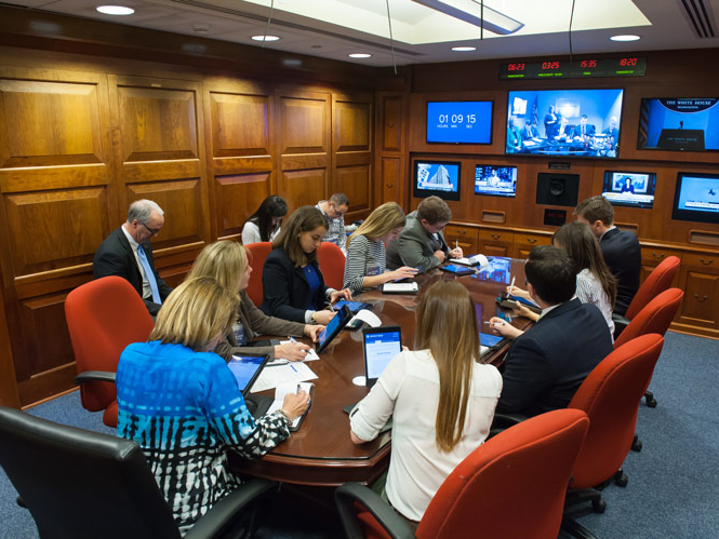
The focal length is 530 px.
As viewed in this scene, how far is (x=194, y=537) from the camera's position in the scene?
4.61ft

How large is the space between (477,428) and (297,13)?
2.92m

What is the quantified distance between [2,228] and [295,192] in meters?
2.67

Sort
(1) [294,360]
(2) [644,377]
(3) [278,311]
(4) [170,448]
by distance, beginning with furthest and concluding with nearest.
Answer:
(3) [278,311]
(1) [294,360]
(2) [644,377]
(4) [170,448]

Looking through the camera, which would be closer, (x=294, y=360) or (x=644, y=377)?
(x=644, y=377)

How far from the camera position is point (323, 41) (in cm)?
434

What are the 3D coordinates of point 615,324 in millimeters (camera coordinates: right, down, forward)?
(1655, 356, 3423)

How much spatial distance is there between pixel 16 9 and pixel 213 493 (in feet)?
10.1

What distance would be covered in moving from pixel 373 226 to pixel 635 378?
1.99 m

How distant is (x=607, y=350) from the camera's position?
2.20 metres

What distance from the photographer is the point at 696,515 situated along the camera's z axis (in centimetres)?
257

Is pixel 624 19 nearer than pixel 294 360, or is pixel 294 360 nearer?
pixel 294 360

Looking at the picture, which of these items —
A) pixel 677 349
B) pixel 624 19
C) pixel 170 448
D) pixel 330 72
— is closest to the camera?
pixel 170 448

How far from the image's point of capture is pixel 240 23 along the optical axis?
140 inches

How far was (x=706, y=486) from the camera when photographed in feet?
9.16

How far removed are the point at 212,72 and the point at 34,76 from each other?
4.64ft

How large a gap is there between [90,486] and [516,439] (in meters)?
0.99

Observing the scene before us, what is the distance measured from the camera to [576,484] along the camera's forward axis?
200 centimetres

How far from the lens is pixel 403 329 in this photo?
8.99ft

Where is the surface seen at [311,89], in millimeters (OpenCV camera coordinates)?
(-483, -1839, 5451)

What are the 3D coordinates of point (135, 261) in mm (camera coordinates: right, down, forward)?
(-1431, -49, 3445)

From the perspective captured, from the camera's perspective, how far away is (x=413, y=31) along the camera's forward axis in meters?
4.74

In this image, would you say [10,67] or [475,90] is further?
[475,90]
